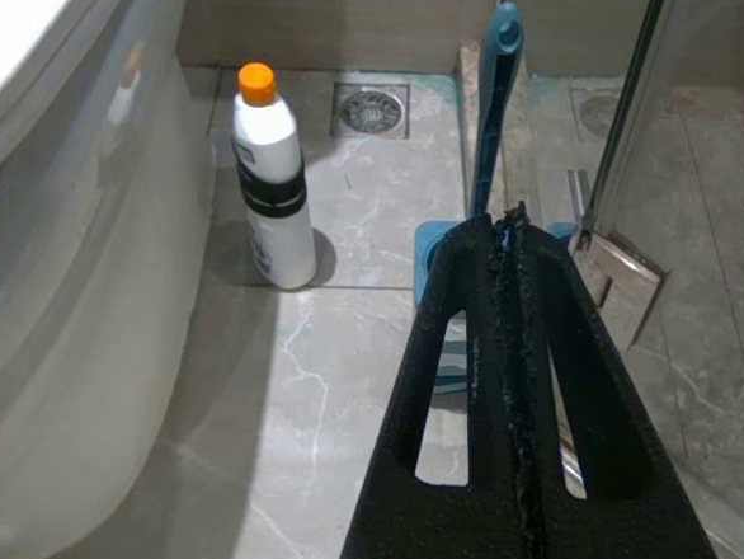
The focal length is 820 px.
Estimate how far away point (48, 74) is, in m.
0.47
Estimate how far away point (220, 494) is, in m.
0.76
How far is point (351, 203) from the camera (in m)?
0.97
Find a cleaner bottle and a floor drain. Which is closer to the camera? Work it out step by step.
Cleaner bottle: at (265, 122), depth ≈ 72.5 cm
Floor drain: at (372, 116), depth ≈ 106.2 cm
Comparison: 72.5 < 106.2
Closer: cleaner bottle
